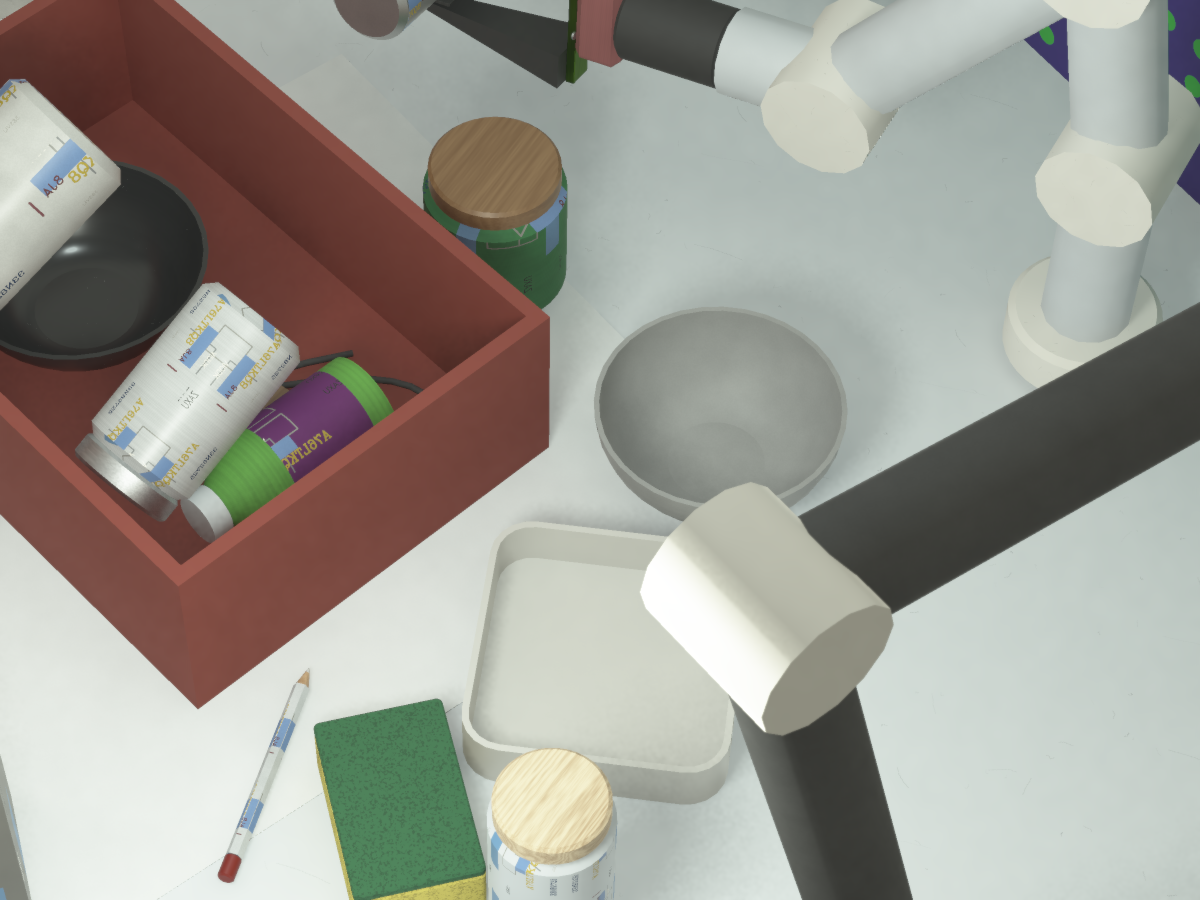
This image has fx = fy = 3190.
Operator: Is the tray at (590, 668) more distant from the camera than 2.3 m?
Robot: No.
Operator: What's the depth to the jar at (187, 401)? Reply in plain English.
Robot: The jar at (187, 401) appears at a camera distance of 1.71 m.
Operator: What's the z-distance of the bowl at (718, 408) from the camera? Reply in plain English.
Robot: From where the picture was taken, the bowl at (718, 408) is about 1.85 m away.
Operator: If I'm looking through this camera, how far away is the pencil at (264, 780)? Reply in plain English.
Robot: The z-distance from the camera to the pencil at (264, 780) is 1.69 m.
